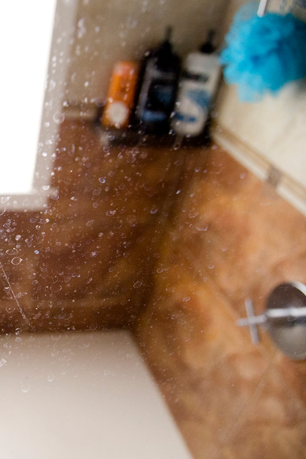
Q1. 0.05 m: is the white bottle with blue label wider than that?
A1. yes

Q2. Tell me the distance from the viewpoint to the white bottle with blue label. Use m. Roughly is fine.
A2. 1.3 m

Q3. What would the white bottle with blue label measure tip to tip? Use m. Roughly is fine.
A3. 0.2 m

